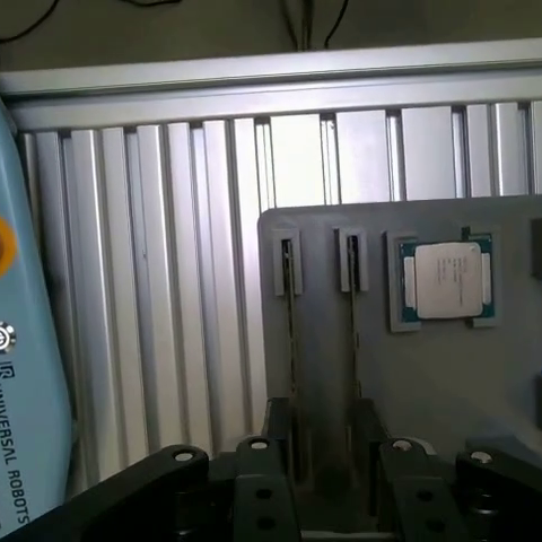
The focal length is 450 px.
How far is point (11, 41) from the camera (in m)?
1.111
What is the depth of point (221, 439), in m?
0.277
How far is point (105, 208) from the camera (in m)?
0.273
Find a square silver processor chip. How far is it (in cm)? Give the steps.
Location: (447, 268)
Edge pixels: (405, 282), (483, 279)
Span in pixels = √((483 − 405)² + (282 − 279)²) = 78 px
Physical span ≈ 4.4 cm
Distance = focal length × physical span ÷ span in pixels = 450 × 4.4 ÷ 78 = 25.4 cm
